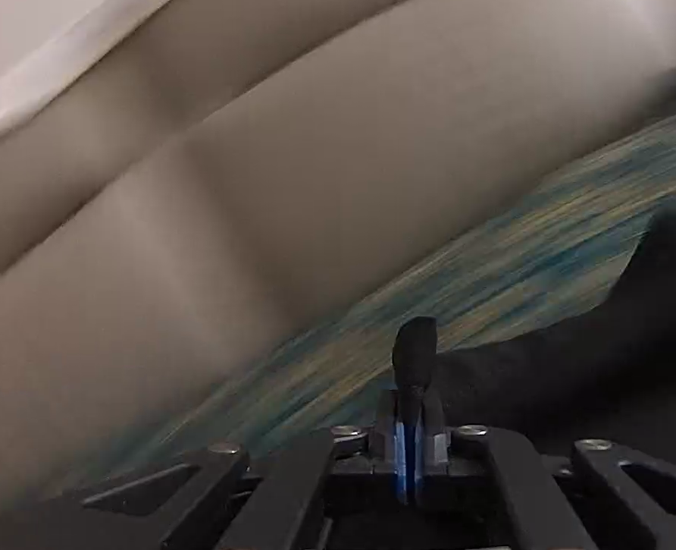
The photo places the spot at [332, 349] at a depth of 432 mm.
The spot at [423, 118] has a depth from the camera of 538 mm.
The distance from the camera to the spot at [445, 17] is 541 mm.
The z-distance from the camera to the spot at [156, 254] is 567 mm.
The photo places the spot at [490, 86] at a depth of 533 mm.
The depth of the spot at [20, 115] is 576 mm.
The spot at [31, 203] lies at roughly 590 mm from the camera.
